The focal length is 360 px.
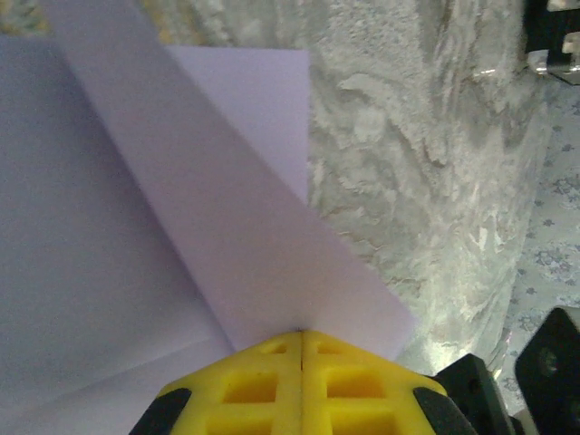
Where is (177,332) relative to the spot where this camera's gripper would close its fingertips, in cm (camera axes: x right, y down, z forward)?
(-3.5, -0.3, 0.7)

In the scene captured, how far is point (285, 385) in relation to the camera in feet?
0.21

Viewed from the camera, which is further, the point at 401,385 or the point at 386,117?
the point at 386,117

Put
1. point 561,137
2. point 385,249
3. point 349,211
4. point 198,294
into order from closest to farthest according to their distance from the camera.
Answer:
point 198,294, point 349,211, point 385,249, point 561,137

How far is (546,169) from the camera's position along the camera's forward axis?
21.38 inches

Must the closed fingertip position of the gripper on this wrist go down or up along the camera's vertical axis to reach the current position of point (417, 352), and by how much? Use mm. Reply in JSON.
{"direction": "down", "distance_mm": 65}

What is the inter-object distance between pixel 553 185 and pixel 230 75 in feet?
2.00

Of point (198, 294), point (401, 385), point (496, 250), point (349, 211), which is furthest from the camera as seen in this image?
point (496, 250)

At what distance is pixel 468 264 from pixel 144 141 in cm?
30.6

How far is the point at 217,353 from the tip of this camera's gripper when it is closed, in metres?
0.03

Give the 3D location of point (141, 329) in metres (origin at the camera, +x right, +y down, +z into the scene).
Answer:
(-0.040, 0.029, 0.092)

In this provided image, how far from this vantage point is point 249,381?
72mm

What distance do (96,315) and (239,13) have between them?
8.4cm

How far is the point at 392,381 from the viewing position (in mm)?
65

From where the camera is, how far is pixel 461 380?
168mm

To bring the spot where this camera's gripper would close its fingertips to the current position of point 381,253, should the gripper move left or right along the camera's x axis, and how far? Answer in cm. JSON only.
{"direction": "right", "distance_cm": 4.4}

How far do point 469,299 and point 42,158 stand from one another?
365 mm

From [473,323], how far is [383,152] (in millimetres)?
297

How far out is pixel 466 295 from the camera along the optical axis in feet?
1.08

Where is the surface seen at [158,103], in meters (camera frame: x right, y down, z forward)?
(-0.031, -0.026, 0.079)

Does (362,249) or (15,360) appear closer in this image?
(15,360)

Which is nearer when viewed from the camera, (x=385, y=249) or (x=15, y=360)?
(x=15, y=360)

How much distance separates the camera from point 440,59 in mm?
184

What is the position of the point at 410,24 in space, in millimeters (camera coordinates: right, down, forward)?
(51, -85, 155)

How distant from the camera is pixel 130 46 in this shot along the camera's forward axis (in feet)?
0.24

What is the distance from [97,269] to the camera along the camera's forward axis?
0.266 feet
